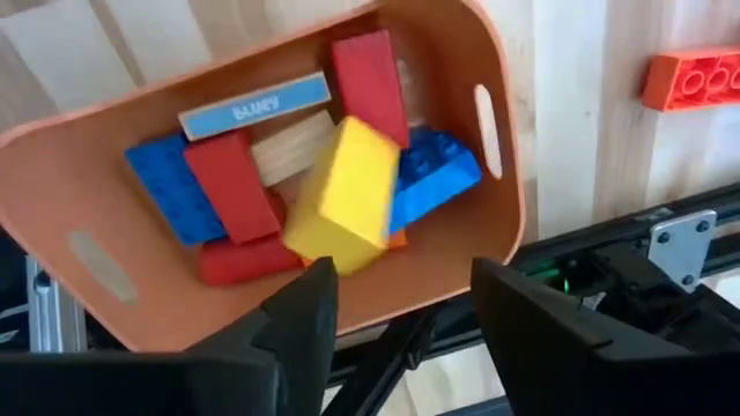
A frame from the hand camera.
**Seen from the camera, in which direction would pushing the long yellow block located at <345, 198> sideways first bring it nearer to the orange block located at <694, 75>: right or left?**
right

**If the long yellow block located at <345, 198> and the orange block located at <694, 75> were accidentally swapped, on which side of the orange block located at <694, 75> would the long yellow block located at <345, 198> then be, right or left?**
right

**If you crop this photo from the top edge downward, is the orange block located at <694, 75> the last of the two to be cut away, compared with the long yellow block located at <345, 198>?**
no

